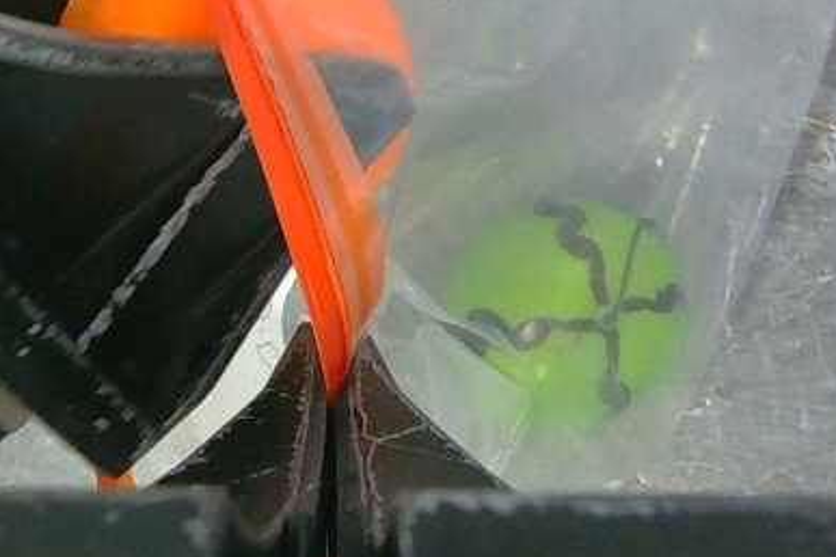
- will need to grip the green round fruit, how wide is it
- The green round fruit: about 8.4 centimeters.
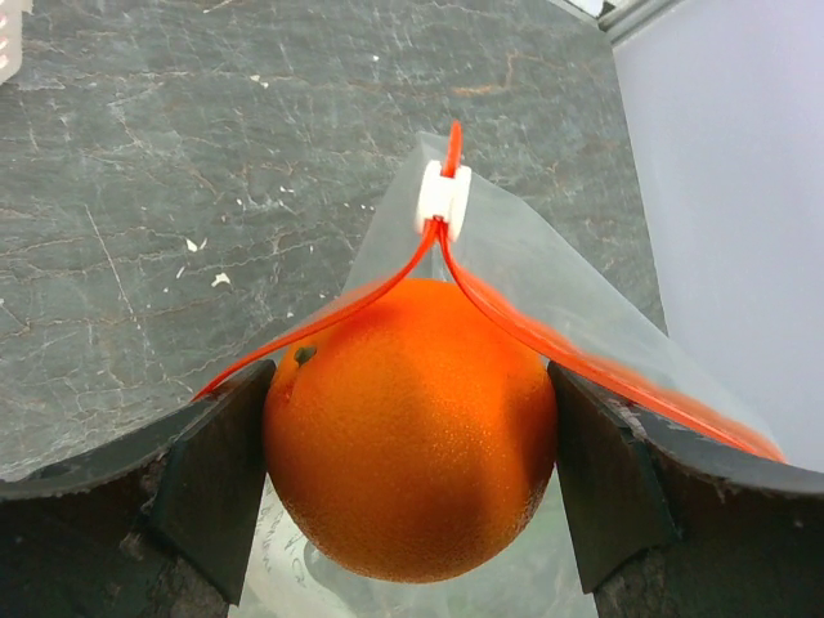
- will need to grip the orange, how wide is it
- The orange: about 7.4 centimeters.
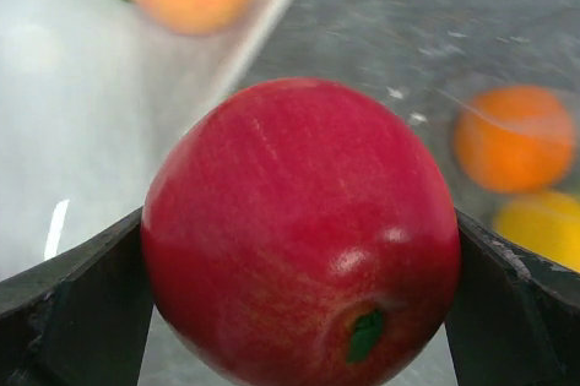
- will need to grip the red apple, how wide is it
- The red apple: about 7.2 centimeters.
